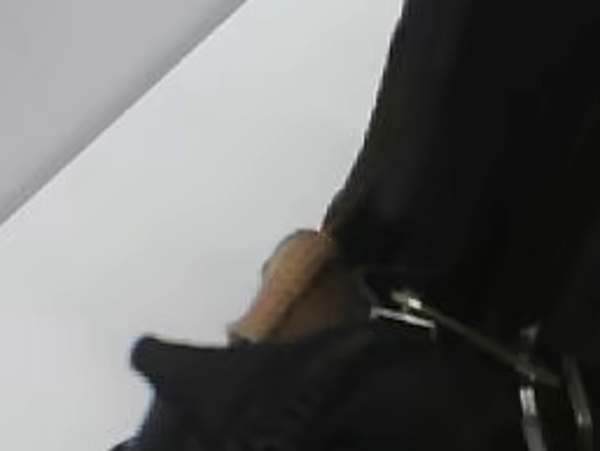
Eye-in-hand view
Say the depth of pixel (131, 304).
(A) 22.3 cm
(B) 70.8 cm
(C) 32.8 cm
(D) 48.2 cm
D
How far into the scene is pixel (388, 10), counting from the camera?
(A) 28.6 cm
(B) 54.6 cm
B
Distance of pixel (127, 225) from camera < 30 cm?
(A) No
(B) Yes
A
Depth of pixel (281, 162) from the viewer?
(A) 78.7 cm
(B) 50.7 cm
B
